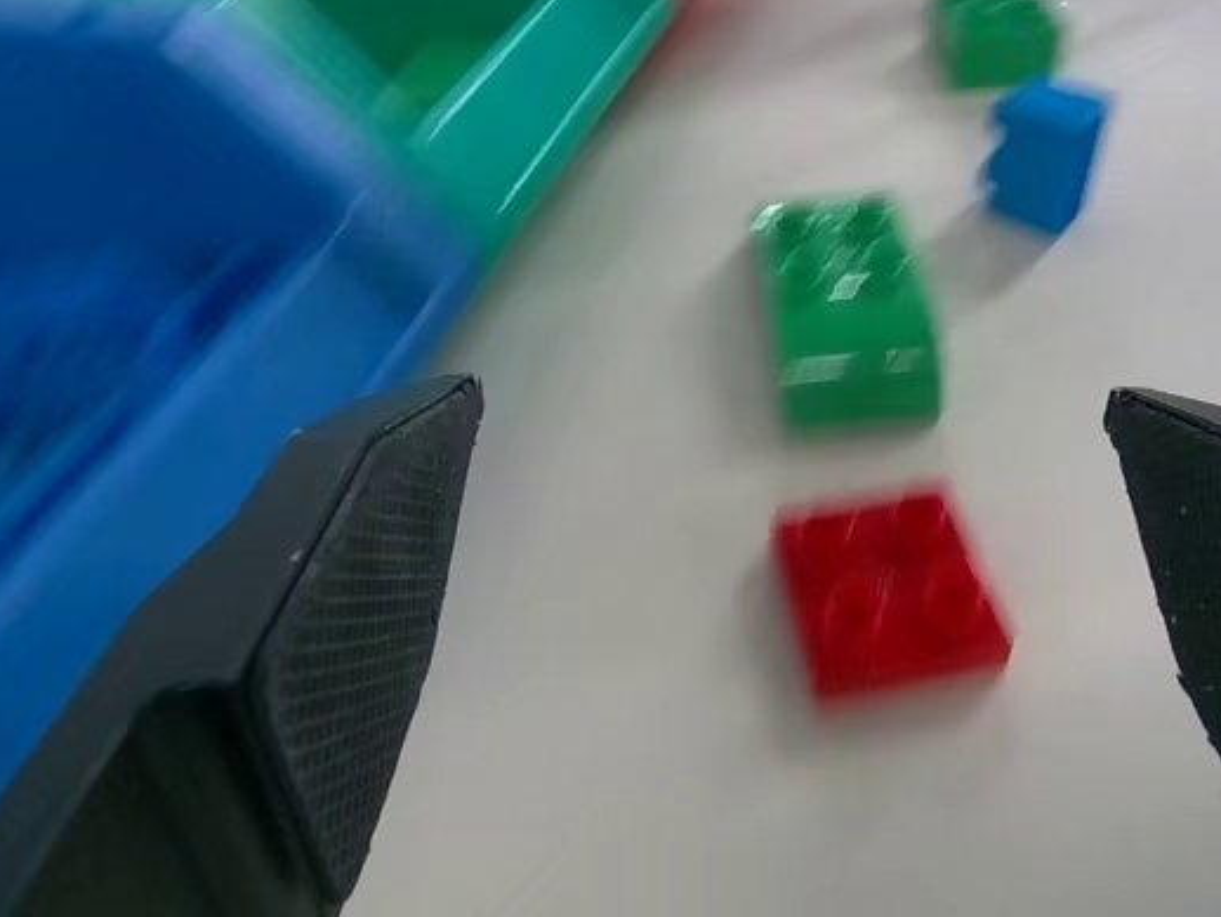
the red block near (889, 592) width, estimated (m) = 0.031
range to the bigger green block near (847, 302) (m) = 0.191
the red block near (889, 592) depth estimate (m) = 0.151
